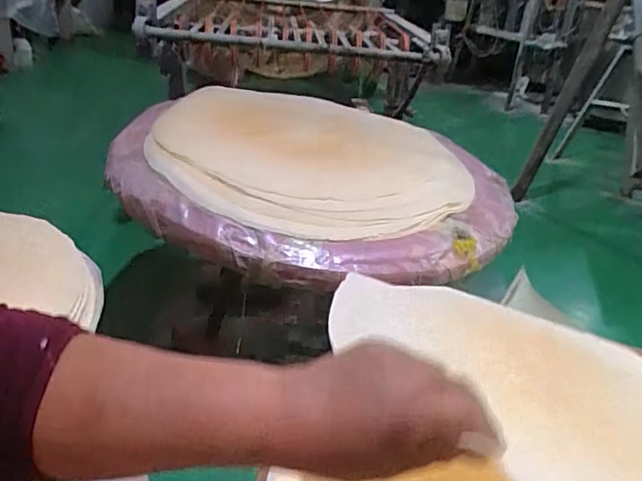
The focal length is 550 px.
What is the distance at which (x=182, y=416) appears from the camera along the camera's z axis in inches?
12.68

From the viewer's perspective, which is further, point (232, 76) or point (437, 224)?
point (232, 76)

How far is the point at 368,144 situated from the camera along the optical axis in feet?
3.85

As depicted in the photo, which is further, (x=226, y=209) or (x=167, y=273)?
(x=167, y=273)

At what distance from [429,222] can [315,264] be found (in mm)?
230

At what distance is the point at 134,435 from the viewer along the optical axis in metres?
0.32

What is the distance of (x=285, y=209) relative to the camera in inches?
35.94

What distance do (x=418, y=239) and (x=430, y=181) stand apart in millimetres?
181

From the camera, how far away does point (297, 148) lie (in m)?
1.10

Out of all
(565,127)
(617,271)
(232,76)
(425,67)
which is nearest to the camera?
(425,67)

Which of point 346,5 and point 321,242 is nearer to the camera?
point 321,242

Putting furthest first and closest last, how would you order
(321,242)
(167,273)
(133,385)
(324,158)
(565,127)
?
(565,127), (167,273), (324,158), (321,242), (133,385)

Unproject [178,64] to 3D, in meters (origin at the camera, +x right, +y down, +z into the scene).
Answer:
(-0.409, -0.506, 1.568)

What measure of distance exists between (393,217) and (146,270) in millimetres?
1006

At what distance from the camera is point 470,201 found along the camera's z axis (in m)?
1.03

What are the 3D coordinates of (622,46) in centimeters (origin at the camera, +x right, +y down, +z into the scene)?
(129.6, -83.5, 235.3)

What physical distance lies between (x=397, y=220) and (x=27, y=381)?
68.8cm

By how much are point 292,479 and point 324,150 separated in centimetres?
70.8

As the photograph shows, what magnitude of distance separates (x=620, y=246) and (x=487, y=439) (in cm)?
188.7

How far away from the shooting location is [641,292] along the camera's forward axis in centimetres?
174.8

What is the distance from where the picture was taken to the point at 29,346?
32.3cm

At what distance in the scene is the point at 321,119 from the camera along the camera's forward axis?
4.025ft

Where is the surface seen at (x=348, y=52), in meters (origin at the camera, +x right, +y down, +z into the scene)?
(0.071, -0.476, 1.382)
